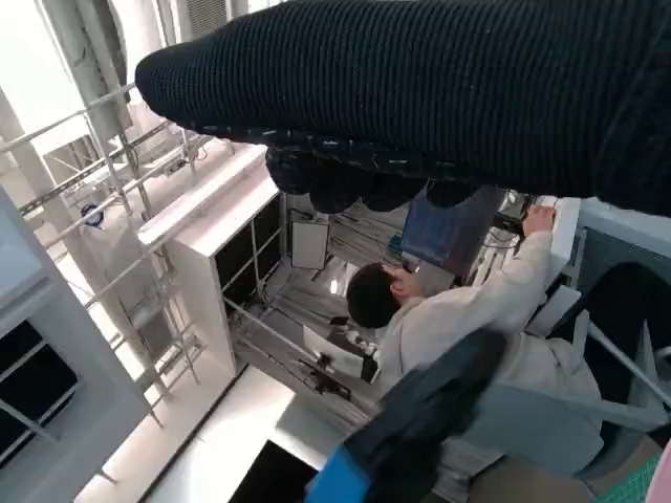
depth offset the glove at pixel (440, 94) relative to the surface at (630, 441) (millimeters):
-967
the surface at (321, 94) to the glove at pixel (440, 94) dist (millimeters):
19
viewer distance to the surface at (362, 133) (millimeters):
70
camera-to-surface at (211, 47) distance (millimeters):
75
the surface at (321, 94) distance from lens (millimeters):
68
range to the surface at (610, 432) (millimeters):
1028
